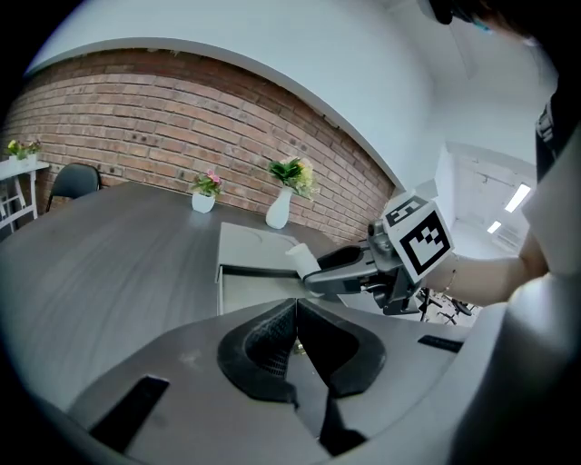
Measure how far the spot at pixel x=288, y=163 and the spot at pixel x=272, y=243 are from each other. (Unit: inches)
About 14.9 in
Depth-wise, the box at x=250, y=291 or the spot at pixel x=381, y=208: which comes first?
The box at x=250, y=291
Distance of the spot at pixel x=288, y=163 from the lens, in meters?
About 0.554 m
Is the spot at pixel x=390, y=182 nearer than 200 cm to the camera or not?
Yes
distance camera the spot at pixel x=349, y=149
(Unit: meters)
About 0.829 m
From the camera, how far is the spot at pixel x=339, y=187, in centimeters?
About 93.2 cm
